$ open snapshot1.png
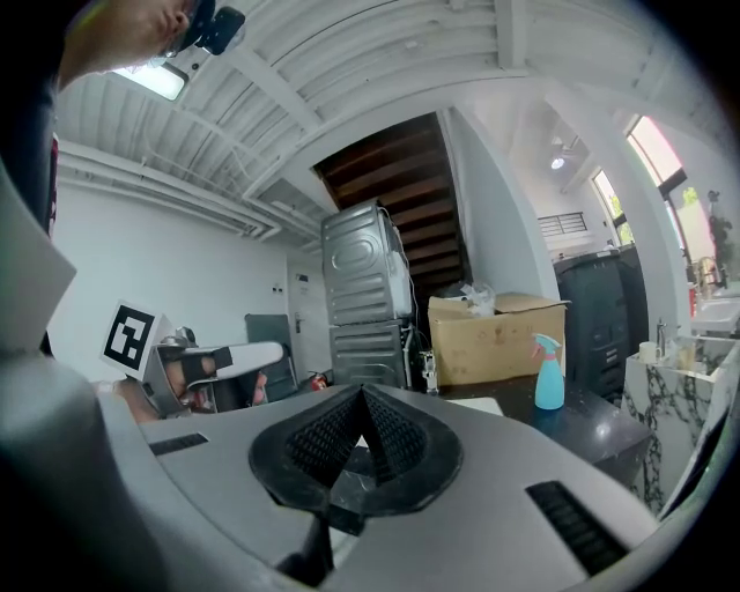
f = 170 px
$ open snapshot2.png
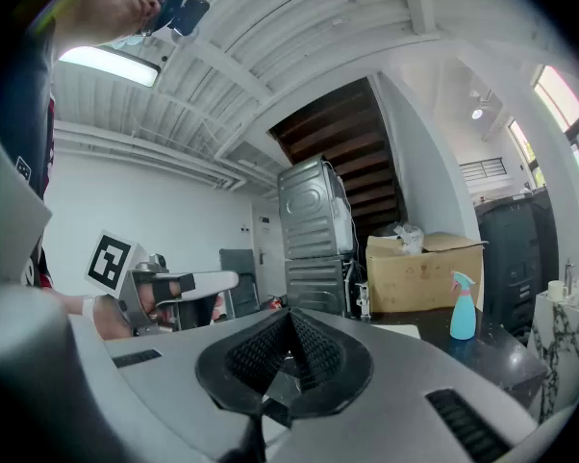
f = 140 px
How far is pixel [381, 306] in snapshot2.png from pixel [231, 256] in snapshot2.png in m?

2.04 m

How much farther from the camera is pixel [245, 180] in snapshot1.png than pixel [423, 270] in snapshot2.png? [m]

1.02 m

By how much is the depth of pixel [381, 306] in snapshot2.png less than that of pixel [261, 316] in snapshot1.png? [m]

1.35 m

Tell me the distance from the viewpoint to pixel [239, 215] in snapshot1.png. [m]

1.71 m

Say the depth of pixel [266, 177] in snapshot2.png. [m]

2.36 m

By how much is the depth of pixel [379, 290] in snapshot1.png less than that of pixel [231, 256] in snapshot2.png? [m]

1.07 m

